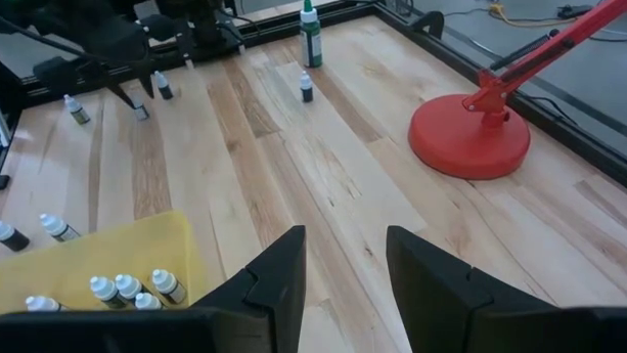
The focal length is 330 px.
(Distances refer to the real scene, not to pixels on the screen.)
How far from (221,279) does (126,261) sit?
0.111m

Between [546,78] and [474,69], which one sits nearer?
[474,69]

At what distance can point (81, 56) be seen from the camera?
1.360ft

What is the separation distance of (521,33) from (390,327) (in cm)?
290.3

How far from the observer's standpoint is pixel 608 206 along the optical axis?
35.7cm

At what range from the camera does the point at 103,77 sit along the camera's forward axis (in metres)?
0.460

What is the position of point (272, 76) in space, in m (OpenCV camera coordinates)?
(-0.074, -0.182, 0.608)

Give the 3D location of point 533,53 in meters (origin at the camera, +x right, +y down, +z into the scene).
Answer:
(0.239, -0.133, 0.359)

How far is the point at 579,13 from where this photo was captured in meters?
2.577

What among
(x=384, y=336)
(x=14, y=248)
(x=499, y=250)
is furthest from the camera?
(x=14, y=248)

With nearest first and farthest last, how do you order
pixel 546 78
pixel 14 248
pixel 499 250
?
1. pixel 499 250
2. pixel 14 248
3. pixel 546 78

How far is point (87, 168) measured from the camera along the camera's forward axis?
478 mm

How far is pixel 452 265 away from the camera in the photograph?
75 millimetres

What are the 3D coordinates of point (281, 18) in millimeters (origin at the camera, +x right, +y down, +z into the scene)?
(-70, -347, 734)

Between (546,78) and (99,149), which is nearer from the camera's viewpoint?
(99,149)

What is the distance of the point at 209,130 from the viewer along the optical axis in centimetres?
51.3

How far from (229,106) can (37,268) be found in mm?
333

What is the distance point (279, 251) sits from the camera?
85 millimetres

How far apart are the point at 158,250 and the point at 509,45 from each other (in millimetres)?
2758

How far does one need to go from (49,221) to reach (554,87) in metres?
2.464

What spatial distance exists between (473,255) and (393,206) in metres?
0.097

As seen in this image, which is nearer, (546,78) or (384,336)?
(384,336)

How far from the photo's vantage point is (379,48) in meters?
0.642
